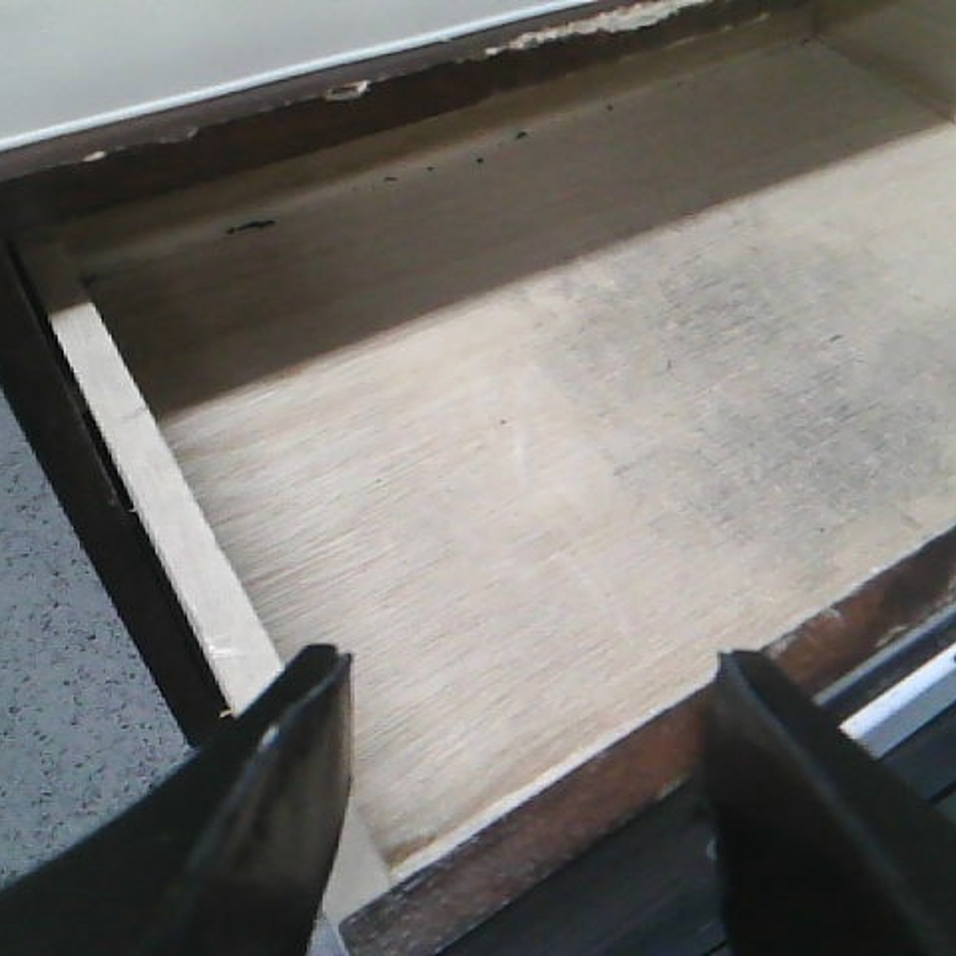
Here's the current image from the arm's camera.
Question: Along the approach axis only, how far from the fingertips to the drawer at x=536, y=397? A rough figure will do.
Answer: 16 cm

Question: If the jaws kept going straight ahead, would they pass within 3 cm of the drawer at x=536, y=397?
Answer: yes

